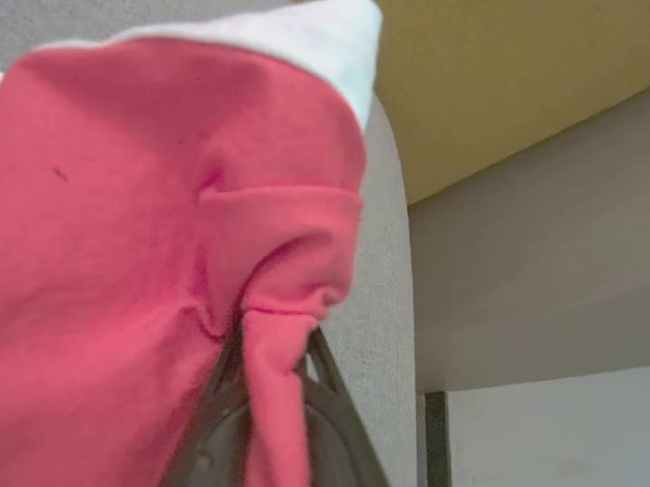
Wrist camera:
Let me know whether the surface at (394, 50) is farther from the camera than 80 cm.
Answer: no
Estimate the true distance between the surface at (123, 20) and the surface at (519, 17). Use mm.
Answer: 316
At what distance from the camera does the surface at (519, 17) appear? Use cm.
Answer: 39
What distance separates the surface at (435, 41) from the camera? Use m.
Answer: 0.41
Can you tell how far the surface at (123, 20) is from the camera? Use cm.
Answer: 21
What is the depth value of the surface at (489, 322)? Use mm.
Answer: 505
